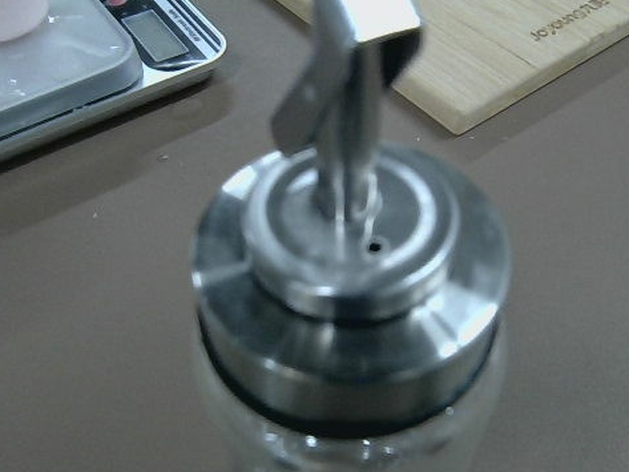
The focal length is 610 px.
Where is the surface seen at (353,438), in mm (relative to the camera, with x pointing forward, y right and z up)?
(95, 6, -32)

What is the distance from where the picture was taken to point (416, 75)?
36.2cm

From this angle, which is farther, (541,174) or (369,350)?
(541,174)

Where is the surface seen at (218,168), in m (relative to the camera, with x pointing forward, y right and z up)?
(0.345, -0.052, 0.037)

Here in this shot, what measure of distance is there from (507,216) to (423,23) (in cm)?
15.3

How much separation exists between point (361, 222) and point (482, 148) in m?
0.271

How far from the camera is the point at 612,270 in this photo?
287mm

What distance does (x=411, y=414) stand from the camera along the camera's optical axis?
0.092 m

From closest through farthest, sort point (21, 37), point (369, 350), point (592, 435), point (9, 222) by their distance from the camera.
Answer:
point (369, 350) < point (592, 435) < point (9, 222) < point (21, 37)

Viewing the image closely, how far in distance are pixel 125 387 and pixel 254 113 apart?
0.180 m

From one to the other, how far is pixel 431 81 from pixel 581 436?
0.212 m

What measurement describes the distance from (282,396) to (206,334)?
1.6 centimetres

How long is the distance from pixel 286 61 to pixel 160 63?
7.9 centimetres

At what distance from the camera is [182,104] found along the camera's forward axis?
0.381m

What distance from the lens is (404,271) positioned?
8.6cm

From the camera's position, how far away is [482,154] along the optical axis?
0.341 meters

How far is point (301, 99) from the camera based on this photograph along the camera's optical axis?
8.3 cm

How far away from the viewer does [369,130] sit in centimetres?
8.0

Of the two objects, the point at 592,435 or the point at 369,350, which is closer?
the point at 369,350

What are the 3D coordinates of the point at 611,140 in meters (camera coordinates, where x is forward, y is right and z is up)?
(0.342, 0.168, 0.054)

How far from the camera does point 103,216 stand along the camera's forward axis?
0.327 m

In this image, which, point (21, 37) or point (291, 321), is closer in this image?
point (291, 321)

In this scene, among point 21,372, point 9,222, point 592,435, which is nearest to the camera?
point 592,435
